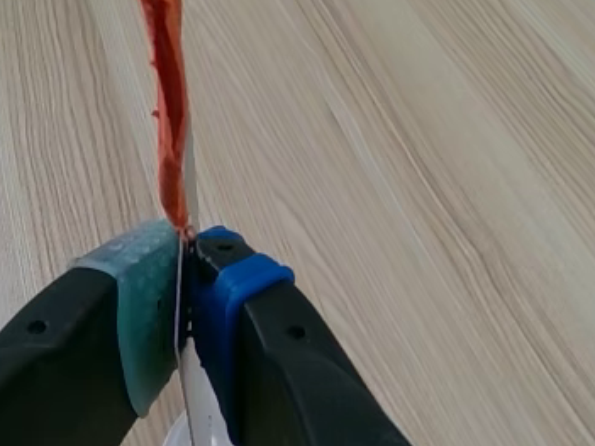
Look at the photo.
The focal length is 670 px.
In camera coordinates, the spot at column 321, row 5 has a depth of 551 mm.
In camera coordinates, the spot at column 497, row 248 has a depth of 428 mm.
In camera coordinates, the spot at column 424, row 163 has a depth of 463 mm.
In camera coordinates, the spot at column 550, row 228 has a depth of 439 mm.
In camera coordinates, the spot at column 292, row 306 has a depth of 97 mm.
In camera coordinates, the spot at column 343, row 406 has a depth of 75 mm.
